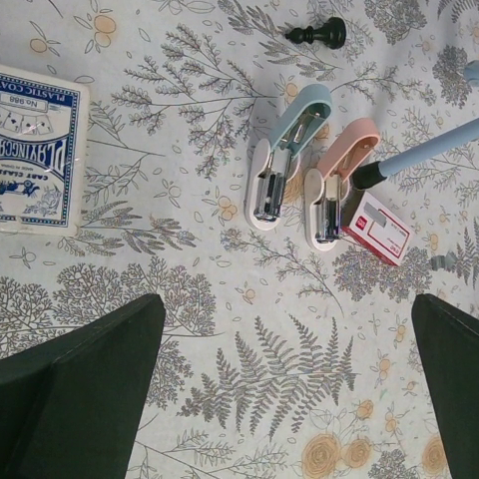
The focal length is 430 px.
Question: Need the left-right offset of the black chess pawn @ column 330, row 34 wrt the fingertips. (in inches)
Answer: right 1.1

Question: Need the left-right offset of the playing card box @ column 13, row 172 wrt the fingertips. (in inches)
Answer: left 6.0

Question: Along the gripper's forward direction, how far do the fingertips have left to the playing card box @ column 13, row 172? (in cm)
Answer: 9.9

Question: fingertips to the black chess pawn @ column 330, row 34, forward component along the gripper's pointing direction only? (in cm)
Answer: 26.3

